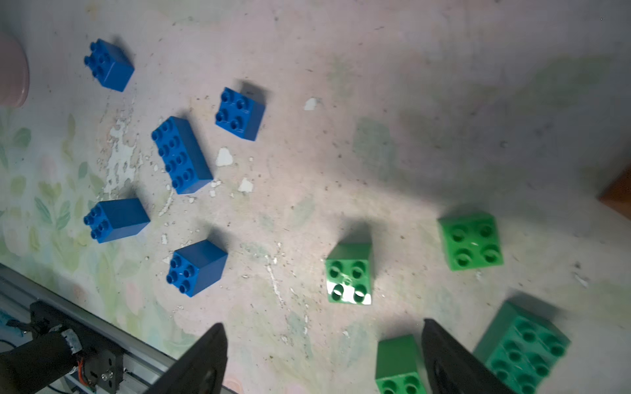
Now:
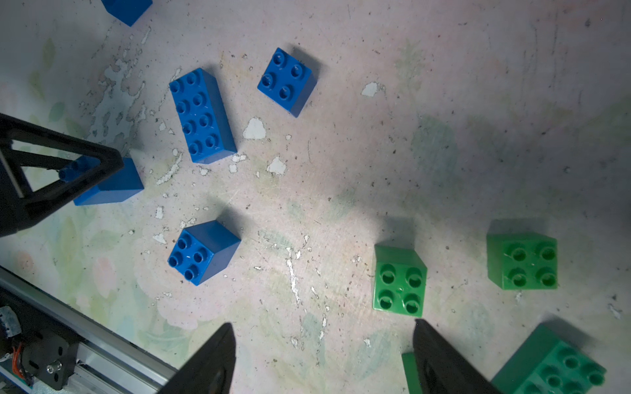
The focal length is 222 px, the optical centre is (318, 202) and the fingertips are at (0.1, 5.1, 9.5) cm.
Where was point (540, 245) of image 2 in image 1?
[477, 224]
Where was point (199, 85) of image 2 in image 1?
[172, 131]
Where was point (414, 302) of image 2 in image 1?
[359, 292]
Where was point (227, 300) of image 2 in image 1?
[226, 307]
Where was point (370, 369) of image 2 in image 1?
[353, 359]
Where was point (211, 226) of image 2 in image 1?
[202, 245]
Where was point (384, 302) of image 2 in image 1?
[336, 295]
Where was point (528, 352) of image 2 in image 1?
[496, 329]
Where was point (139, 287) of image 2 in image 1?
[159, 303]
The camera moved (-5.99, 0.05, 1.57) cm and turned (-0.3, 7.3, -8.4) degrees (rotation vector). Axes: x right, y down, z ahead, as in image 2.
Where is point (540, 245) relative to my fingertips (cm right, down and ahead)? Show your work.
In image 1: (477, 224)
Lens distortion: small
Without the rotation = (477, 224) rotated by (0.3, -7.3, 8.4) degrees = (433, 240)
Disparity in x = 433 - 540 = -107 px
Pixels from centre = 433 - 318 = 115 px
Depth = (focal length * move right - pixels from centre * move ahead) / disparity = (222 * (-5.99) - 115 * 1.57) / (-107) = (-1329.78 - 180.55) / (-107) = -1510.33 / (-107) = 14.1 cm
Right of the camera ≈ 14.1 cm
Down from the camera ≈ 2.5 cm
Offset = (right, down, depth) - fingertips = (14.1, 2.5, 14.1) - (0.1, 5.1, 9.5) = (14.0, -2.6, 4.6) cm
If I closed now, would that point be between the fingertips? no
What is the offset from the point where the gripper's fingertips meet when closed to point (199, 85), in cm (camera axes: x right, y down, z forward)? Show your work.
In image 1: (172, 131)
Lens distortion: small
Without the rotation = (172, 131) rotated by (0.3, -7.3, 8.4) degrees = (141, 98)
Disparity in x = 141 - 199 = -58 px
Pixels from centre = 141 - 318 = -177 px
Depth = (focal length * move right - pixels from centre * move ahead) / disparity = (222 * (-5.99) - (-177) * 1.57) / (-58) = (-1329.78 - (-277.89)) / (-58) = -1051.89 / (-58) = 18.1 cm
Right of the camera ≈ -9.7 cm
Down from the camera ≈ -8.9 cm
Offset = (right, down, depth) - fingertips = (-9.7, -8.9, 18.1) - (0.1, 5.1, 9.5) = (-9.8, -14.0, 8.6) cm
If I closed now, would that point be between the fingertips? no
